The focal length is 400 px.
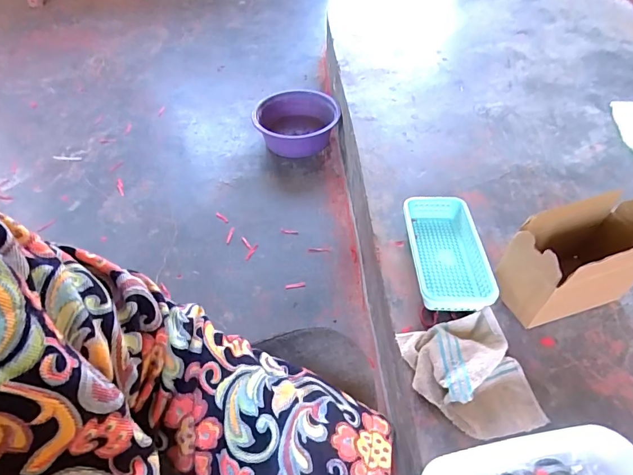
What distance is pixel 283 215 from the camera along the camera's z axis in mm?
1161

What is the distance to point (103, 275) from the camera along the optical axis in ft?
0.918

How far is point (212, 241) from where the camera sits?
1111mm

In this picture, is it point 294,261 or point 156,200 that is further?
point 156,200

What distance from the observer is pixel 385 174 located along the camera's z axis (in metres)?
1.020

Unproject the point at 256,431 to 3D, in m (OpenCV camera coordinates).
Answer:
(-0.045, 0.143, 0.291)

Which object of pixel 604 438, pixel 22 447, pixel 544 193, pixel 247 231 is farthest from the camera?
pixel 247 231

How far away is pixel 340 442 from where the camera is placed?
0.295 meters

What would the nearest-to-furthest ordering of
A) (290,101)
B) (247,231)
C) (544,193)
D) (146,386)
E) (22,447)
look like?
(22,447), (146,386), (544,193), (247,231), (290,101)

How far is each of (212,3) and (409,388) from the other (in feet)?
8.716

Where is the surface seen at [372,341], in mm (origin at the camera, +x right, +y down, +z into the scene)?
(123, 231, 899)

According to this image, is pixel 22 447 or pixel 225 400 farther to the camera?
pixel 225 400

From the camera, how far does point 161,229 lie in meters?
1.160

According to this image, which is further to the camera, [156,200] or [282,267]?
[156,200]

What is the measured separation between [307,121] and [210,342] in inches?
48.67

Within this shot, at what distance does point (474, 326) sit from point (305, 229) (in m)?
0.534

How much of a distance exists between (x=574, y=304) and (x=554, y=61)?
38.65 inches

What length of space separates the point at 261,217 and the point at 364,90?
1.694 feet

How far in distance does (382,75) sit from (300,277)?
0.710 m

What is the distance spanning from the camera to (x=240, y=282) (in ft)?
3.393

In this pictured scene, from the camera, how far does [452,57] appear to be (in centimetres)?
139.7

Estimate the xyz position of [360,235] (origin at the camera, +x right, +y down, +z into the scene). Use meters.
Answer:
(0.115, -0.006, 1.080)

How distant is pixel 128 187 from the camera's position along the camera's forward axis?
1.293 m
